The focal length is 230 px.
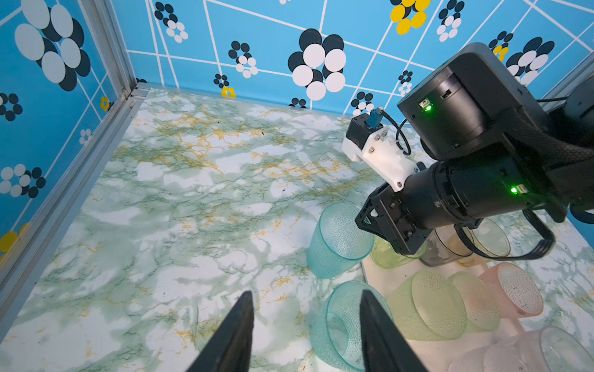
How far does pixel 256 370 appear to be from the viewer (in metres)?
0.311

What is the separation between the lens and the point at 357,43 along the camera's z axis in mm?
542

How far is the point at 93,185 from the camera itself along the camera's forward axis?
40.1cm

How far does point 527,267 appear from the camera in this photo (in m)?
0.486

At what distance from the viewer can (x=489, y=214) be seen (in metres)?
0.186

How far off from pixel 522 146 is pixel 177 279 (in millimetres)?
411

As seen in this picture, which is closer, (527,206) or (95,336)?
(527,206)

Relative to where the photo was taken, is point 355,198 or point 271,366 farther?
point 355,198

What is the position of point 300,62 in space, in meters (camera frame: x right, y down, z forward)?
(0.011, -0.295, 0.571)

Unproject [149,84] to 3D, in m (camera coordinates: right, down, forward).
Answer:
(-0.370, -0.241, 0.579)

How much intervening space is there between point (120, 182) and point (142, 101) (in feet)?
0.723

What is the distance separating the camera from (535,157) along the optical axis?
0.152 meters

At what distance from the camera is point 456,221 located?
0.688 feet

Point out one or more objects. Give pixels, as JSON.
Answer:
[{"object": "smoky grey glass", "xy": [440, 245]}, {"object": "pink glass", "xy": [513, 288]}]

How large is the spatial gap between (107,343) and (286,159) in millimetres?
379

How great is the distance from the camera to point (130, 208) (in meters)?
0.390

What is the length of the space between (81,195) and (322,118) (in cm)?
51.7

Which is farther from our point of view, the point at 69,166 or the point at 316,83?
the point at 316,83
